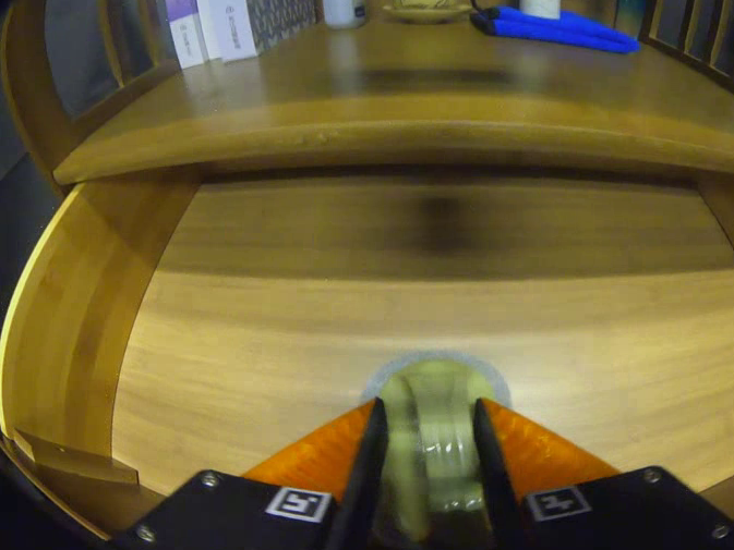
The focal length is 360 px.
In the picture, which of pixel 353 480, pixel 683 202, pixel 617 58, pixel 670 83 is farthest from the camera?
pixel 683 202

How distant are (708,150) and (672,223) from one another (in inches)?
5.61

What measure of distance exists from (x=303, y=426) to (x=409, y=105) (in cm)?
18.3

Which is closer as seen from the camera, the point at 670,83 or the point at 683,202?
the point at 670,83

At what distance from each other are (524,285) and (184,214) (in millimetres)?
277

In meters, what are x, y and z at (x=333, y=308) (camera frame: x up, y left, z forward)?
(-0.023, 0.020, 0.211)

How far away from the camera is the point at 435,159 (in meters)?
0.278

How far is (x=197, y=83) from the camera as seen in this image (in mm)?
204

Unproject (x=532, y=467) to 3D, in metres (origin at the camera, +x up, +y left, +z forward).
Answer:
(-0.065, -0.044, 0.081)

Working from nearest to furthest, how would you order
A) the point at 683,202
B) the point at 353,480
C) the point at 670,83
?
1. the point at 353,480
2. the point at 670,83
3. the point at 683,202

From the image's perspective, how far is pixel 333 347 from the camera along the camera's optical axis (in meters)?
0.195

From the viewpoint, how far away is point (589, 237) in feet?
0.698

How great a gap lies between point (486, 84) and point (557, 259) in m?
0.134

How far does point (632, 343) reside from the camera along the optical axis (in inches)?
6.46

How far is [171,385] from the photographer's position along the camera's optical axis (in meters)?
0.192

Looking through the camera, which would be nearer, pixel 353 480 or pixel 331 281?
pixel 353 480

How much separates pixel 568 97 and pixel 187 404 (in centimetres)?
28.3

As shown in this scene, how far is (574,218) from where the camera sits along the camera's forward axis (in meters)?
0.225

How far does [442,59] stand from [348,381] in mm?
217

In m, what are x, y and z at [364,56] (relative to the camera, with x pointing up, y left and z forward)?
(0.157, 0.008, 0.185)

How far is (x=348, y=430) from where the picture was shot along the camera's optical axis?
0.121 m

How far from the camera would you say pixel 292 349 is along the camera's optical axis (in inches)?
7.80

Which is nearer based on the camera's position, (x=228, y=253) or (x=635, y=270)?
(x=635, y=270)
